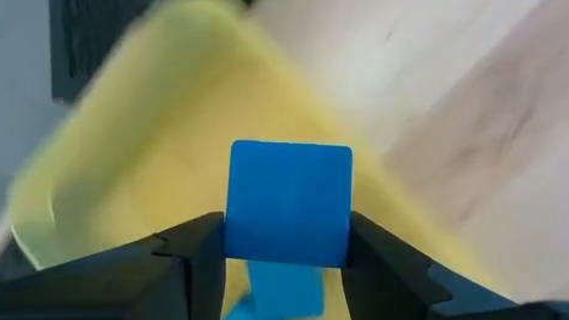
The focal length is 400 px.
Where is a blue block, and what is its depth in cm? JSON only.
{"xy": [291, 178], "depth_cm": 9.6}
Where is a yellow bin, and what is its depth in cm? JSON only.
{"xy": [198, 88], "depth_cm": 19.9}
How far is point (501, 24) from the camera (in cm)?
16.2
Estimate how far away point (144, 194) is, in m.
0.22
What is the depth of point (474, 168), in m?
0.17
